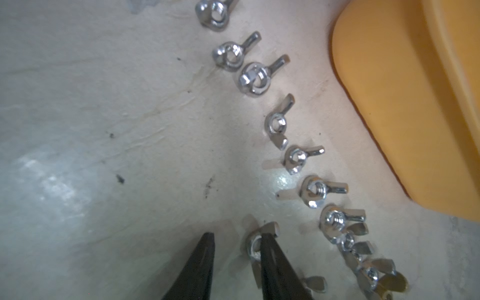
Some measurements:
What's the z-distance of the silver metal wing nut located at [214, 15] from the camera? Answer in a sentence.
The camera is 10.8 centimetres from the silver metal wing nut located at [214, 15].
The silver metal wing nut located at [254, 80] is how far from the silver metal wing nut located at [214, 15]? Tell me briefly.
4.5 centimetres or so.
